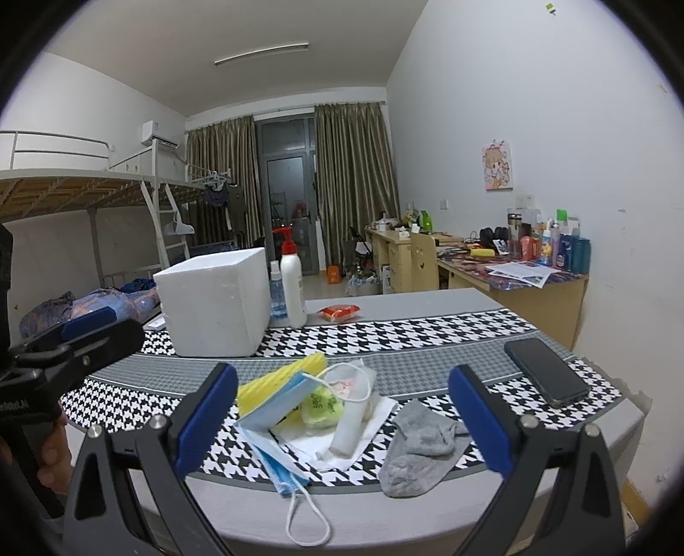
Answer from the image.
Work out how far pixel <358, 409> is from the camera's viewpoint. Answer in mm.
~248 millimeters
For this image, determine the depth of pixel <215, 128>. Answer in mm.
~3311 millimeters
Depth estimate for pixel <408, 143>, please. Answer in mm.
~2855 millimeters
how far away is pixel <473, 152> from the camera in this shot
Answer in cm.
~150.9 centimeters
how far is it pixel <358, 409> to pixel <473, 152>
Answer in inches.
~75.5 inches
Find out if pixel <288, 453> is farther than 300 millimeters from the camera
nope
